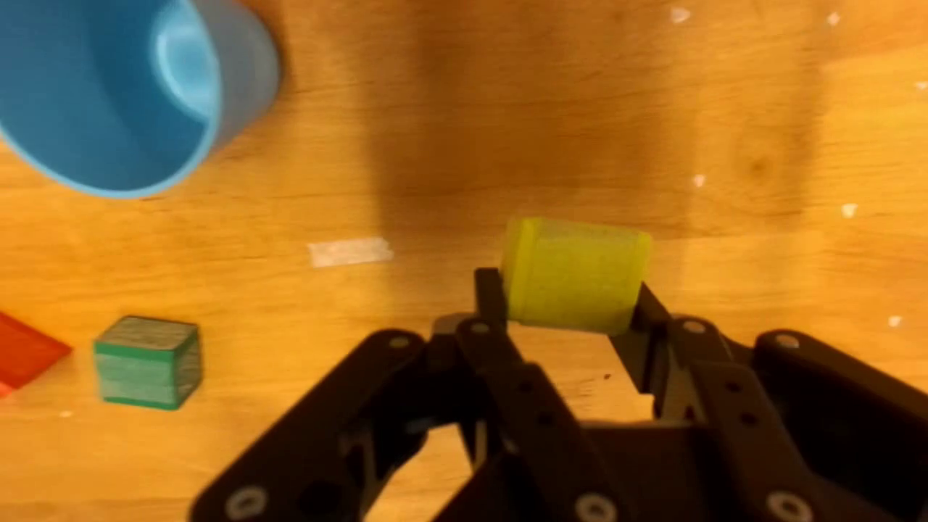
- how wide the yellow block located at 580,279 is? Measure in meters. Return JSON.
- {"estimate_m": 0.038}
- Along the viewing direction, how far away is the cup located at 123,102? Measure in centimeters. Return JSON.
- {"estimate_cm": 22.9}
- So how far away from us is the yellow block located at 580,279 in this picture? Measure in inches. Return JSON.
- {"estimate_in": 5.6}
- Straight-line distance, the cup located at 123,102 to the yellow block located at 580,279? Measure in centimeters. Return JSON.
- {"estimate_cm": 21.1}
